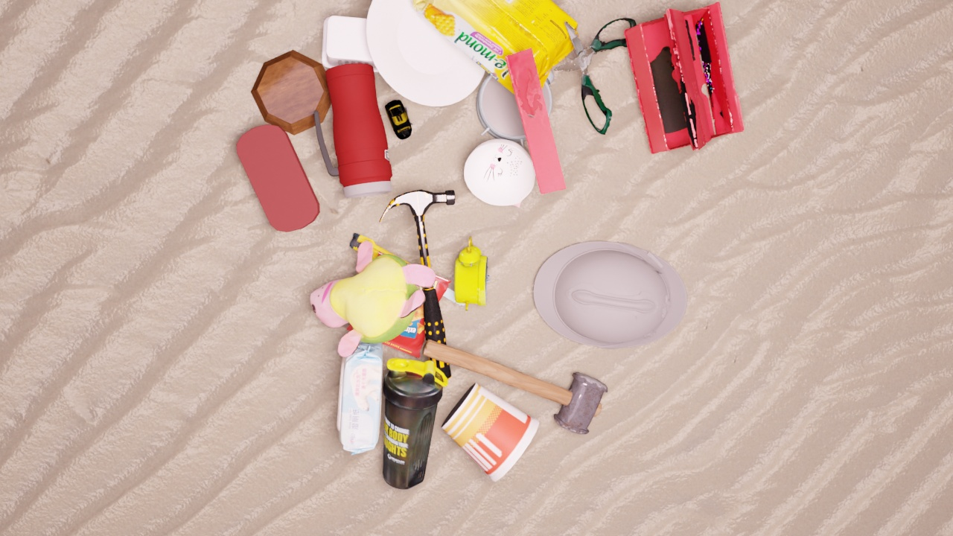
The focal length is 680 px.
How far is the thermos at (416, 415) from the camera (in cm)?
111.1
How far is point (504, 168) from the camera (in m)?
1.083
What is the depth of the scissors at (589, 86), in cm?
110.1
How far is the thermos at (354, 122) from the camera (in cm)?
108.3
